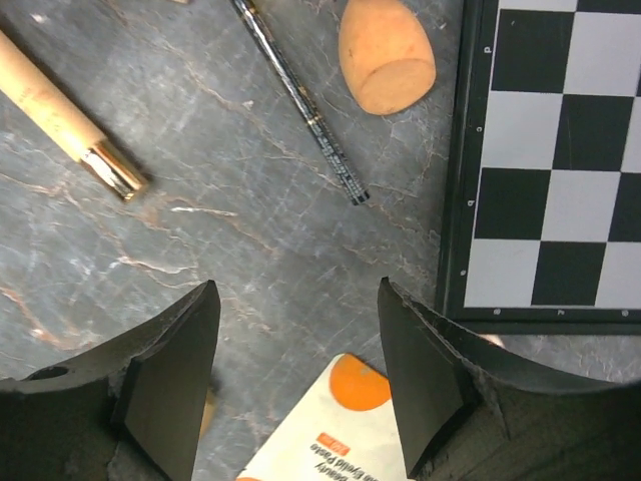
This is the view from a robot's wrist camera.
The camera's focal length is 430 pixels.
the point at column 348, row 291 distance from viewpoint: 242 mm
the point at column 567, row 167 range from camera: 216 mm
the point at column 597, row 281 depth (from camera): 231 mm
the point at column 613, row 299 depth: 234 mm
